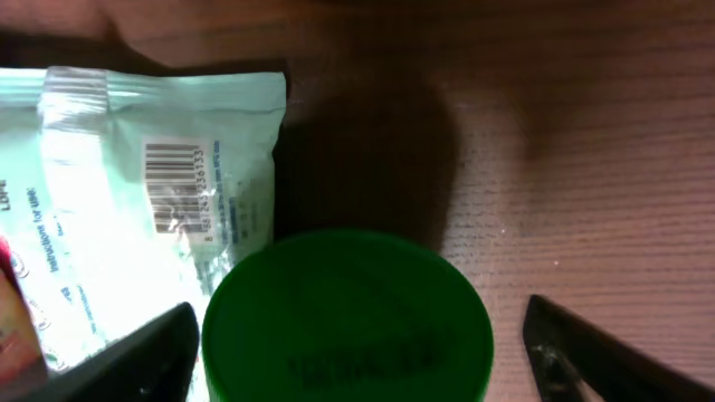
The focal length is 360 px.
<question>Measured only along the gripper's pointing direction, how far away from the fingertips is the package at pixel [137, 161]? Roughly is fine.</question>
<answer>1 centimetre</answer>
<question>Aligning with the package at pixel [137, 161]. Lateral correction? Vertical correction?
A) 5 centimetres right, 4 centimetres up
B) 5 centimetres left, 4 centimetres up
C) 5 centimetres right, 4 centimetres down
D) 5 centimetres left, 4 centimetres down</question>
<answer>B</answer>
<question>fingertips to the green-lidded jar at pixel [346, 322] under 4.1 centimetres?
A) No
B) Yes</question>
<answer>B</answer>
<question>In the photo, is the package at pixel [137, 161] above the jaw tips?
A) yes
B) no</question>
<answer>A</answer>
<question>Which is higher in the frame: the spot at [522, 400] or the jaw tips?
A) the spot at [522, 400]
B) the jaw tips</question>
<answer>B</answer>
